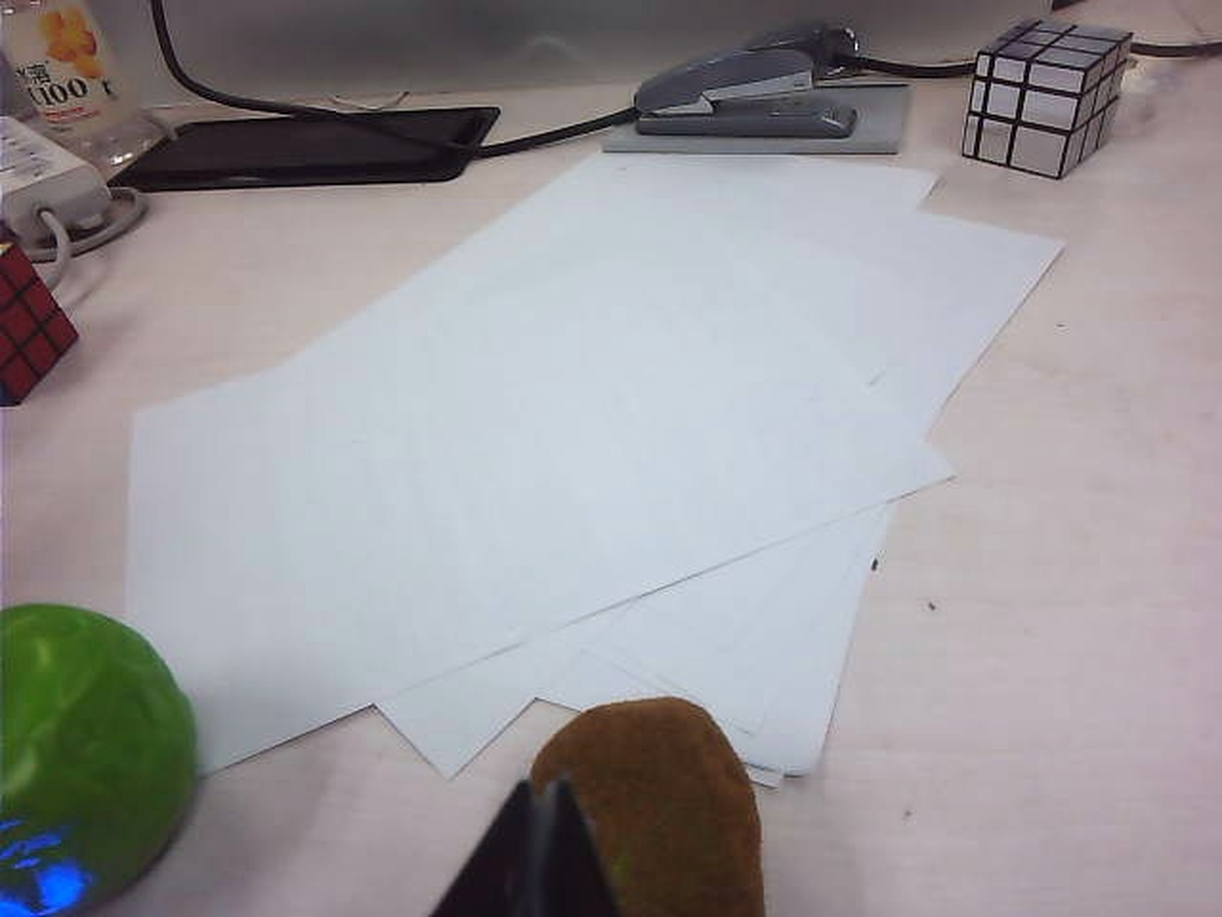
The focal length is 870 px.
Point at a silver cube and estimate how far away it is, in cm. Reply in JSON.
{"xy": [1049, 92], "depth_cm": 44.0}
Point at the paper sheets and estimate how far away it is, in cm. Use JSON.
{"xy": [575, 440], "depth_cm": 35.8}
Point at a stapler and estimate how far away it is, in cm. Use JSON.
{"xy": [755, 92], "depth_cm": 52.3}
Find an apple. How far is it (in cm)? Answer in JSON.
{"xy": [77, 747], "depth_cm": 20.9}
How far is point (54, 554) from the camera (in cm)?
34.7
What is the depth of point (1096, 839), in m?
0.22
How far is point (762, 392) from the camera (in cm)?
36.4
